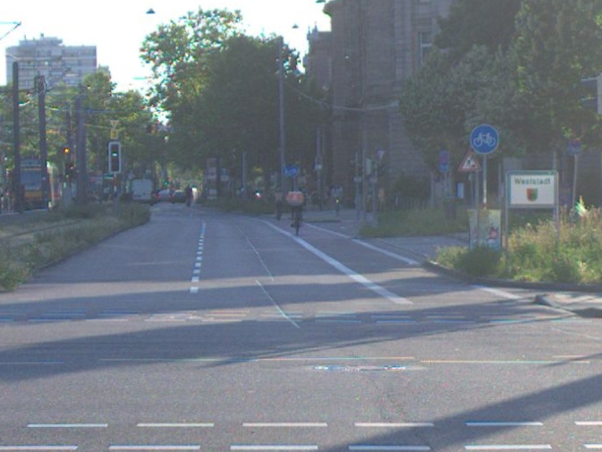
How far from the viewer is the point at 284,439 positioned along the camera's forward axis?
61.6 ft

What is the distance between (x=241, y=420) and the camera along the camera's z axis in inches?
800

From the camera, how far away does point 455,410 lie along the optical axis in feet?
69.2

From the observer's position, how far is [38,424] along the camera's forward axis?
20194 mm

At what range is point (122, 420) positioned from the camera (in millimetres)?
20275

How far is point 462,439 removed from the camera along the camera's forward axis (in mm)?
18808

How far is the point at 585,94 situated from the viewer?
69.6 m

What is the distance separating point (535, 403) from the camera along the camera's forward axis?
21836 millimetres

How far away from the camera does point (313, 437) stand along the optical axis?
63.1 feet
